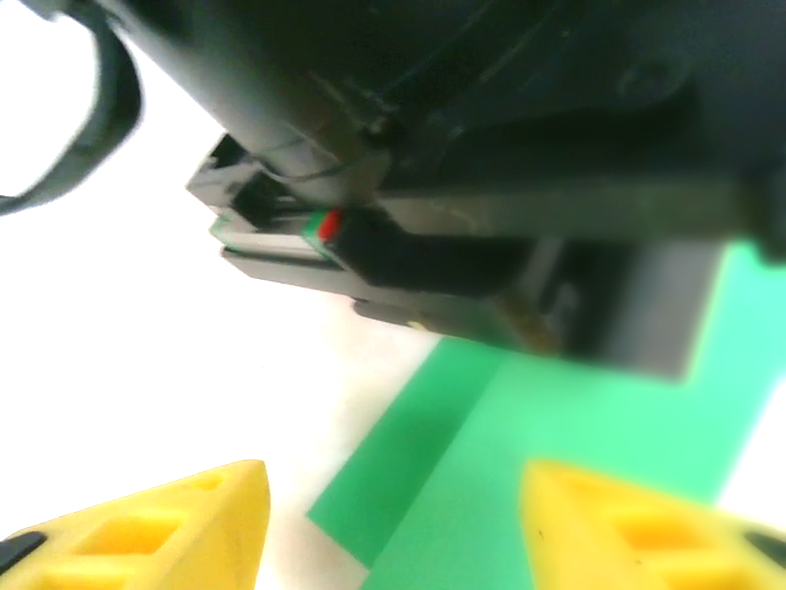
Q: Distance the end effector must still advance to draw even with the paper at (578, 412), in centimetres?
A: Around 5.2 cm to go.
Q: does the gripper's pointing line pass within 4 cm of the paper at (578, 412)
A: No
